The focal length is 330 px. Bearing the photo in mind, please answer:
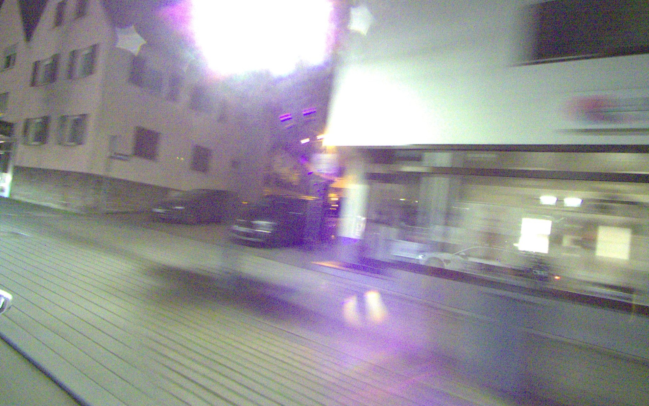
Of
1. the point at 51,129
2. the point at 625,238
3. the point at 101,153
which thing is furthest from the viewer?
the point at 51,129

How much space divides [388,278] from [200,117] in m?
14.5

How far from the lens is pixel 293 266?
26.3 ft

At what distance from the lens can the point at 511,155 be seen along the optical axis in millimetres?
6265

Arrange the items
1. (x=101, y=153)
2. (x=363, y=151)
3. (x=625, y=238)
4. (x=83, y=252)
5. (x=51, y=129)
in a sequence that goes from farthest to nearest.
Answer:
(x=51, y=129), (x=101, y=153), (x=363, y=151), (x=83, y=252), (x=625, y=238)

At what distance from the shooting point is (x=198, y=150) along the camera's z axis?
1763cm

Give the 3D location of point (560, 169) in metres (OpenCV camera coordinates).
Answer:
(4.79, -0.84, 6.81)

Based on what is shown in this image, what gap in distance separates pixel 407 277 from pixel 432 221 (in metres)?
1.19

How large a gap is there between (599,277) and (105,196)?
15972 mm

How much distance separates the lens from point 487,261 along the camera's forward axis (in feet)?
20.4

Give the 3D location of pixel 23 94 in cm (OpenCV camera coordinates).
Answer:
(-1585, -593, 1746)

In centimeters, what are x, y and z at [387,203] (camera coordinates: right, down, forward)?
(193, -26, 1046)

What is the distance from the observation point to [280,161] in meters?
28.1

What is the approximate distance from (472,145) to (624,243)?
9.13ft

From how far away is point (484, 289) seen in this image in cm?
598

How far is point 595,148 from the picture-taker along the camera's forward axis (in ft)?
17.5

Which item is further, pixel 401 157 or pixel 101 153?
pixel 101 153

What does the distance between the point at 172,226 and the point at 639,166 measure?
13.4 meters

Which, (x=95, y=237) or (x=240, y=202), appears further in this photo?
(x=95, y=237)

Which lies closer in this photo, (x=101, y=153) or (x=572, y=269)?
(x=572, y=269)

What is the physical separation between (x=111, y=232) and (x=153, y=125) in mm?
7195

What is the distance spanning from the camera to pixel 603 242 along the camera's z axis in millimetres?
5391

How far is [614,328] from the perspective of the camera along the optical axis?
16.6ft
